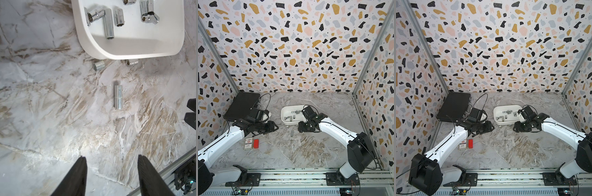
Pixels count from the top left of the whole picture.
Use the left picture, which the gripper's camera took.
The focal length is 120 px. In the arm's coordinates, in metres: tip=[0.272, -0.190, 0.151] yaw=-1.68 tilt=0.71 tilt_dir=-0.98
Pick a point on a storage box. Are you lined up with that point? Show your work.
Storage box: pixel (128, 56)
Where the gripper would land if lowered vertically: (71, 123)
Error right in the image ~ 0.071 m
Error up in the image ~ 0.106 m
Image right, in the arm's axes = (cos(yaw), sin(yaw)) = (cos(-1.68), sin(-1.68)) = (-0.109, -0.994)
Image up, in the arm's axes = (-sin(yaw), cos(yaw)) = (0.994, -0.109)
Move = error right * image right + error up * image up = 0.071 * (-0.109, -0.994) + 0.106 * (0.994, -0.109) = (0.098, -0.082) m
Target = tip + move = (0.272, -0.190) + (0.098, -0.082) = (0.370, -0.272) m
Distance to move = sqrt(0.098**2 + (-0.082)**2) = 0.128 m
Lined up (within 0.02 m)? 0.128 >= 0.02, so no
